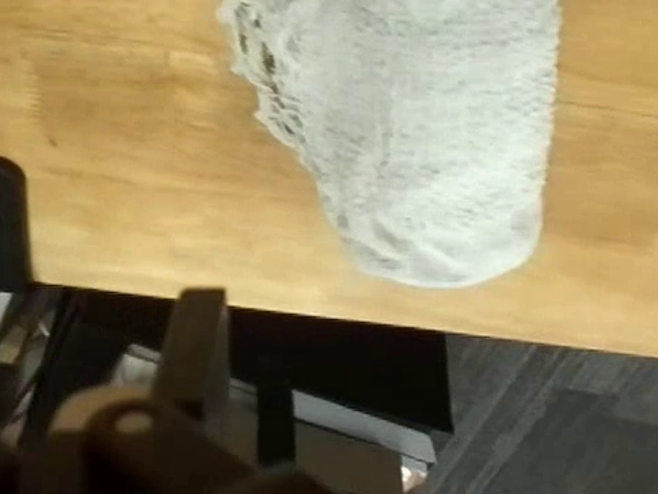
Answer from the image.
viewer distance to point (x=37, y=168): 419 mm
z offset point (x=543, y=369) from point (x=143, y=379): 856 mm
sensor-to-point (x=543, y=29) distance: 307 mm
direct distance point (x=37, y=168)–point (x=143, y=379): 745 mm
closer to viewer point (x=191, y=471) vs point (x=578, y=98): Point (x=191, y=471)
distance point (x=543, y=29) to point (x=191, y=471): 235 mm
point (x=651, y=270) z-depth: 451 mm
